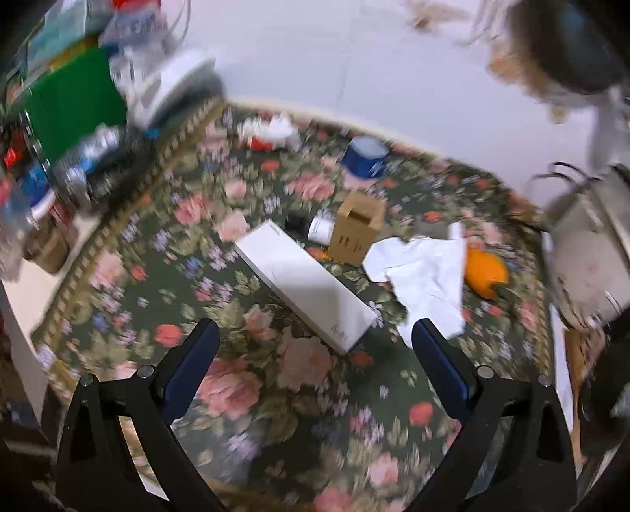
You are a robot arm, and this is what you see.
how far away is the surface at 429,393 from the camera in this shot About 0.199 metres.
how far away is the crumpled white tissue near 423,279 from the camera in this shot About 0.235 metres.
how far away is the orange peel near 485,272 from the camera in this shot About 0.245 metres.
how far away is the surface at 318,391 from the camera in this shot About 0.194 metres.
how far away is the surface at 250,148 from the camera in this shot About 0.368 metres.
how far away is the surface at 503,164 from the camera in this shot About 0.316 metres.
